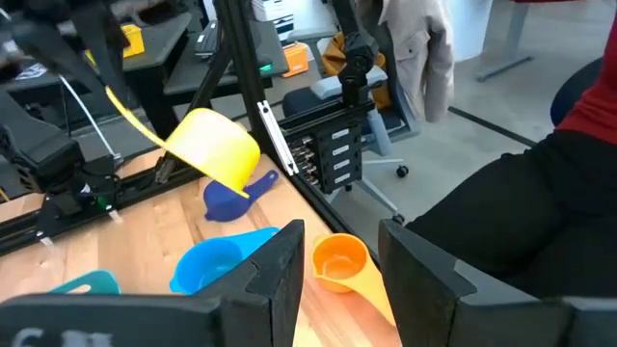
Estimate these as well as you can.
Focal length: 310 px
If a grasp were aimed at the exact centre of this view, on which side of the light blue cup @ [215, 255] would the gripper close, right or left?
right

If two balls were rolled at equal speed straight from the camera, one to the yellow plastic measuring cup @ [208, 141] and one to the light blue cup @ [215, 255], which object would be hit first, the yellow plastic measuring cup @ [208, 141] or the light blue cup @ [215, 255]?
the yellow plastic measuring cup

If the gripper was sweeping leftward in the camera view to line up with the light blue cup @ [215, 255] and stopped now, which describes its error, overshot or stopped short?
stopped short

